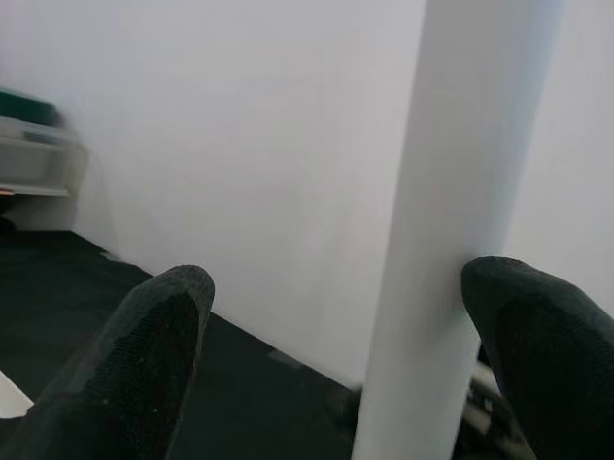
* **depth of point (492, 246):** 9.7 cm.
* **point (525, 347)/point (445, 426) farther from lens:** Point (445, 426).
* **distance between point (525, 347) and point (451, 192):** 3.8 cm.
